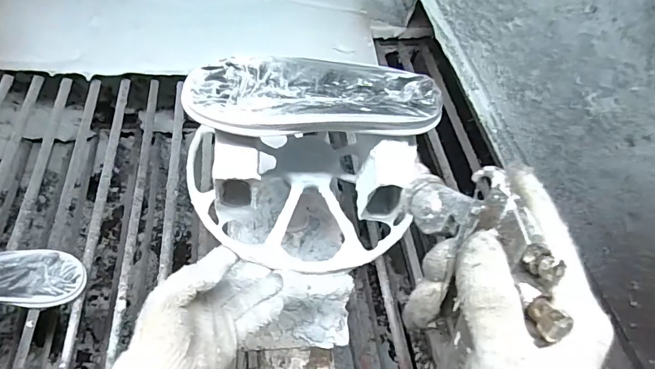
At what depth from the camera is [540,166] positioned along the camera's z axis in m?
0.675

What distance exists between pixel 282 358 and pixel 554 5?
2.145ft

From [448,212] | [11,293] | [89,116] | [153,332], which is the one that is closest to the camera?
[448,212]

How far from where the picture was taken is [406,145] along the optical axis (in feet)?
1.414

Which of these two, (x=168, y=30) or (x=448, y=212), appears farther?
(x=168, y=30)

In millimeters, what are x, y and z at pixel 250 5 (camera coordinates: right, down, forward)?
(-210, -484, 1107)

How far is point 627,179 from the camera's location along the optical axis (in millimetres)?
535

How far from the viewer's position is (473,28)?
838 mm

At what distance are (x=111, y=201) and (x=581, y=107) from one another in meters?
1.226

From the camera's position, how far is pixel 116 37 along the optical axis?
39.71 inches

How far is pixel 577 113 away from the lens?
61.0 cm

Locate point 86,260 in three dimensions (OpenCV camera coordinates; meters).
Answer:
(-0.418, 0.131, 0.694)

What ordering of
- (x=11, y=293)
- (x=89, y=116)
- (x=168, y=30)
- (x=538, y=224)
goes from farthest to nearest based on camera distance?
(x=168, y=30) → (x=89, y=116) → (x=11, y=293) → (x=538, y=224)

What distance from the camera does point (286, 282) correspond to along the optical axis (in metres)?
0.611

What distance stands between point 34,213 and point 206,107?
3.562ft

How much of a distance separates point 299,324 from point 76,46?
0.868 m

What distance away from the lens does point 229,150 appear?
40.4 centimetres

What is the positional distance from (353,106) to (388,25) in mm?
838

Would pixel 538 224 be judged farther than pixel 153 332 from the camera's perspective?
No

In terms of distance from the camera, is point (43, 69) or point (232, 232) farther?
point (43, 69)

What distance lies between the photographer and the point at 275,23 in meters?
1.091

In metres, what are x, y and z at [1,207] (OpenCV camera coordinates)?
(-0.908, 0.063, 1.093)

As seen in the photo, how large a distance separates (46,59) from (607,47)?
3.566ft
